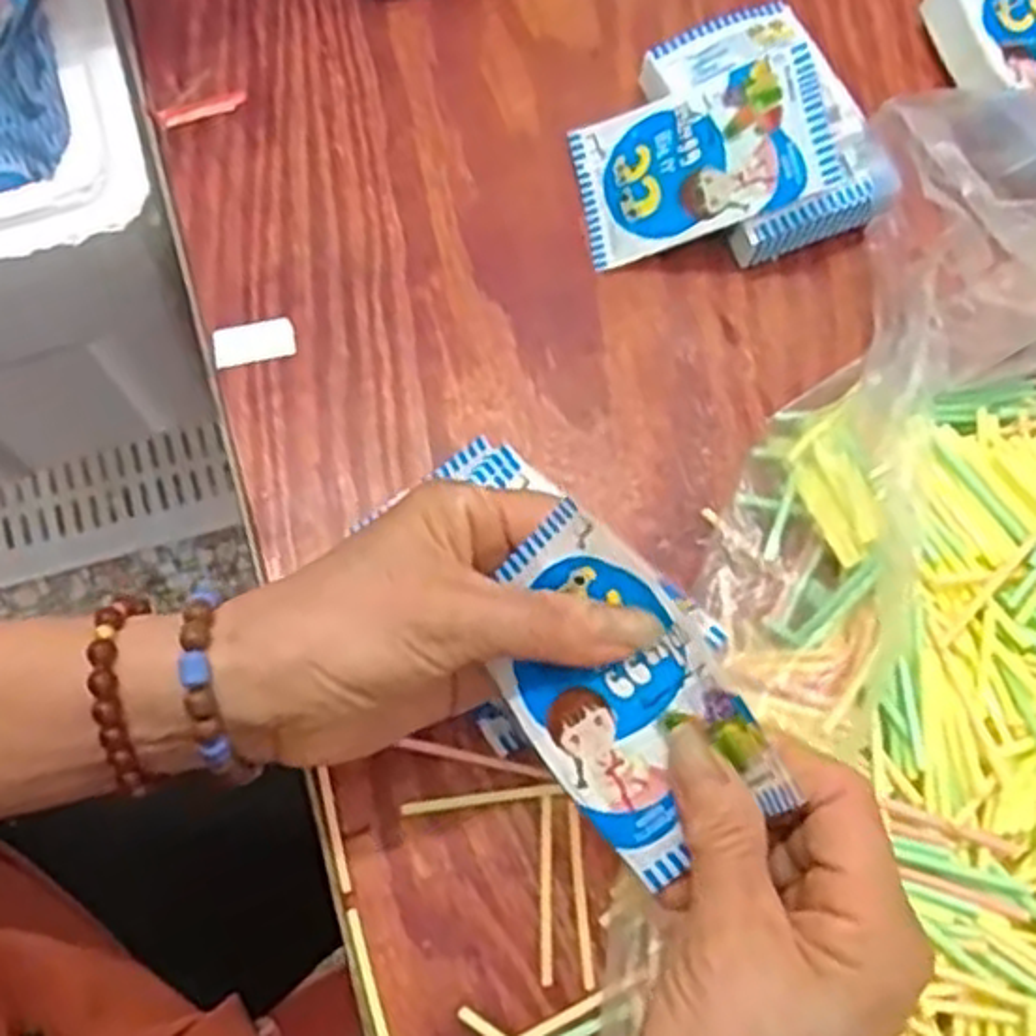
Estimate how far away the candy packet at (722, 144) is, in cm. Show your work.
Opposite edges: (580, 201), (826, 109)
Actual size ≈ 10.8 cm
Apparent size = √((826 − 580)² + (201 − 109)²) = 263 px
Focal length ≈ 1100 px
Distance from the camera = focal length × actual size / apparent size = 1100 × 10.8 / 263 = 45.2 cm
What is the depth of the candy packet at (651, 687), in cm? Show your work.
Opposite edges: (571, 499), (766, 814)
Actual size ≈ 10.7 cm
Apparent size = √((766 − 571)² + (814 − 499)²) = 370 px
Distance from the camera = focal length × actual size / apparent size = 1100 × 10.7 / 370 = 31.8 cm
